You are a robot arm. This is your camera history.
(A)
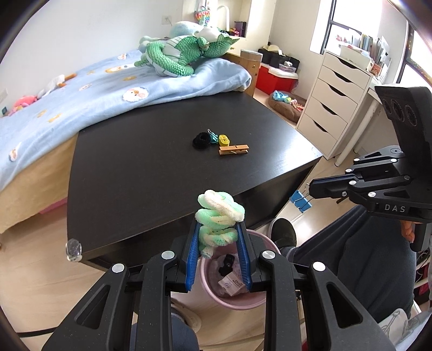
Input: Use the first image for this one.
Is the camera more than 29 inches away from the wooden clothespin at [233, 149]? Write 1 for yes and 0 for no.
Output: 0
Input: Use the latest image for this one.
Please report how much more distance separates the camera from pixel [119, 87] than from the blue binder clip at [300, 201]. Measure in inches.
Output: 12.6 inches
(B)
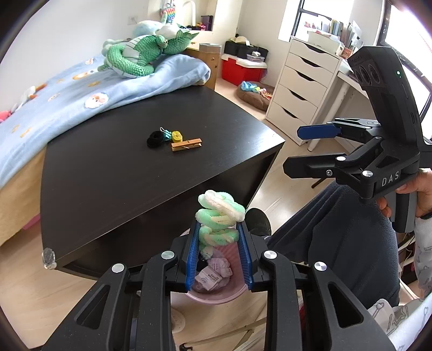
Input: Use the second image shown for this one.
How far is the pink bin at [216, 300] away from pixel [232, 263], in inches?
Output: 8.1 inches
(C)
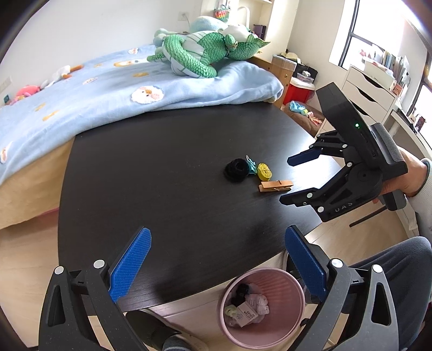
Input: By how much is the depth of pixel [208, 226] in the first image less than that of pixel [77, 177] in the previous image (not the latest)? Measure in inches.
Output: 5.8 inches
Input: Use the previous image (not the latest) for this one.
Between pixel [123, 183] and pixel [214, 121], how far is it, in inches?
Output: 10.2 inches
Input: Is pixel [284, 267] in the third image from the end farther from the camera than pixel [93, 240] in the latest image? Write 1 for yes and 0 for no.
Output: 0
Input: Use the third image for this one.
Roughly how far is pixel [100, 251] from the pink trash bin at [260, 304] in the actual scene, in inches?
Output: 18.5 inches
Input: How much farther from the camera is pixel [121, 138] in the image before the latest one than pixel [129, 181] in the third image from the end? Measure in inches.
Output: 2.3 inches
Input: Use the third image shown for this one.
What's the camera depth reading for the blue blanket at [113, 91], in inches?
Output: 14.0 inches
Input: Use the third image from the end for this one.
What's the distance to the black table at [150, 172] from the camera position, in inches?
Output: 11.3 inches
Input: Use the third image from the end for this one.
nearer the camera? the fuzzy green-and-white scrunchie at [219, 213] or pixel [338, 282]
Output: pixel [338, 282]
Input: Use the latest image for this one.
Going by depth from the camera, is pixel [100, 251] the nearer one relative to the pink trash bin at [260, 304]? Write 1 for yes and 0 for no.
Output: 1
